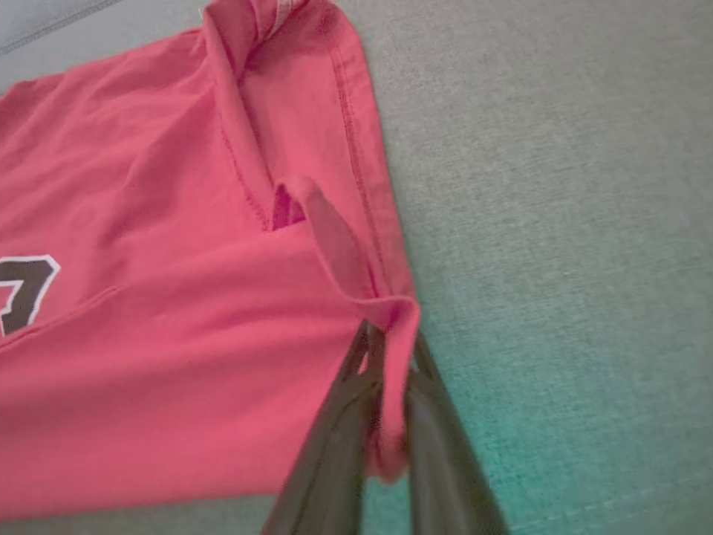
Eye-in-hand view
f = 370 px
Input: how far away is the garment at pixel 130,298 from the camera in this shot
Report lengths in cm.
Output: 14.1 cm
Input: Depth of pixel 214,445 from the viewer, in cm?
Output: 12.0 cm
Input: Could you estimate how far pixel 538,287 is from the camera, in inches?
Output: 4.9 in
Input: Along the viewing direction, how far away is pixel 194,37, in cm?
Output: 21.2 cm
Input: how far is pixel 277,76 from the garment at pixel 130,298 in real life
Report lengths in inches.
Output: 5.2 in
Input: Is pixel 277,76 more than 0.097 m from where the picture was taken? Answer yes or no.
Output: yes
